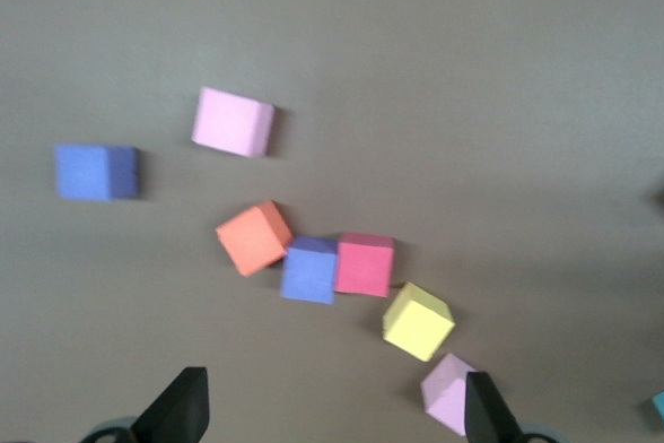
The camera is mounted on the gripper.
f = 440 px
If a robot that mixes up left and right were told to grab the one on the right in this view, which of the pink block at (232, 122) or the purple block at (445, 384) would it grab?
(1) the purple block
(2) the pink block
2
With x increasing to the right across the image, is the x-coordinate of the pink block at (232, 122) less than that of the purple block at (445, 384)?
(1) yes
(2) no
1
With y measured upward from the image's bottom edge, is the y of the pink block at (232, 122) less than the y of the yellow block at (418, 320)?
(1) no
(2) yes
1
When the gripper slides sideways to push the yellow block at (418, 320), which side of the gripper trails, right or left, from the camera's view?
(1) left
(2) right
1
